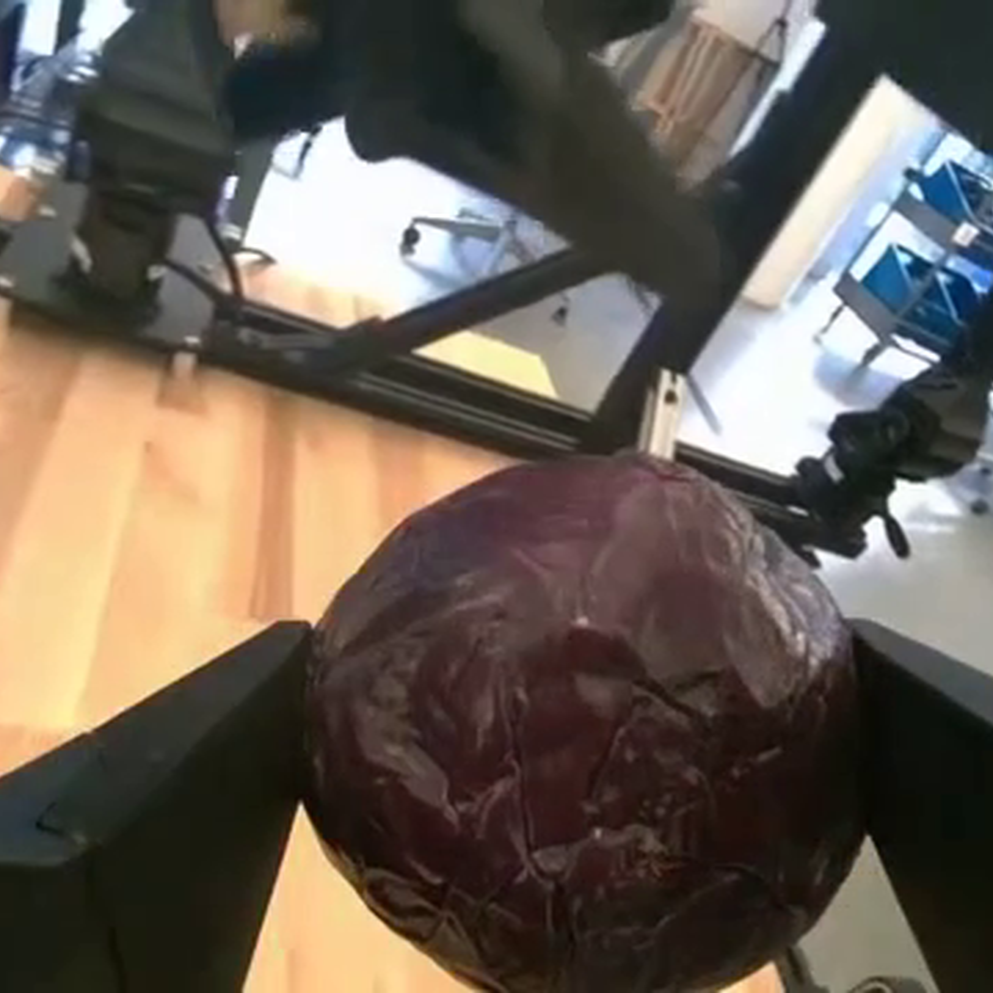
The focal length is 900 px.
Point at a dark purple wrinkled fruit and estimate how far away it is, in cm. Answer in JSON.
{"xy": [588, 735], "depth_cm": 8.2}
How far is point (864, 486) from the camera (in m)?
0.753
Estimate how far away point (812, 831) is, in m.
0.089
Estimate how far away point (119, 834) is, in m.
0.061
